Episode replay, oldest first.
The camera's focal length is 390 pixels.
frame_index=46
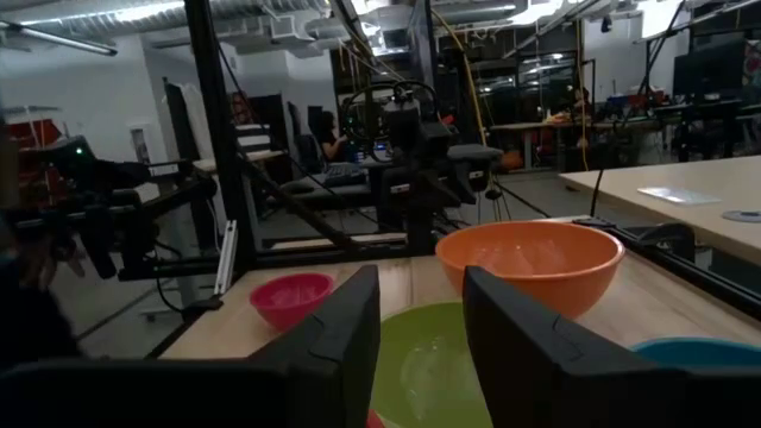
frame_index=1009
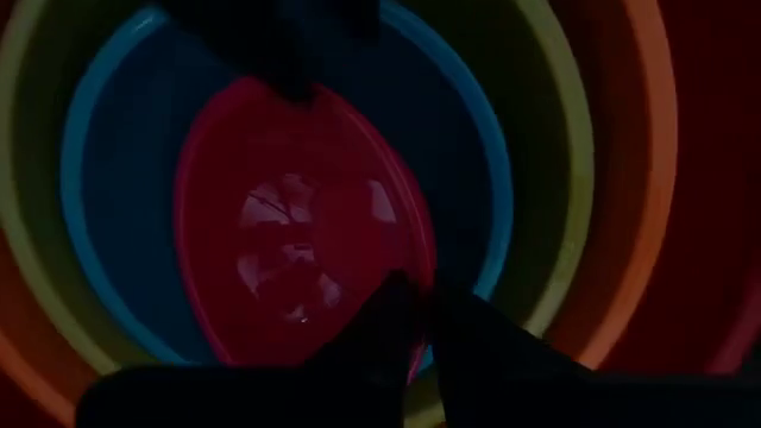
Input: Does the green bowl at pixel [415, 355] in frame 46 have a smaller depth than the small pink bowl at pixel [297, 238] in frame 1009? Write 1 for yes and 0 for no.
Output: 0
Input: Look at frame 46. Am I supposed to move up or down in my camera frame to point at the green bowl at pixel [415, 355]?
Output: down
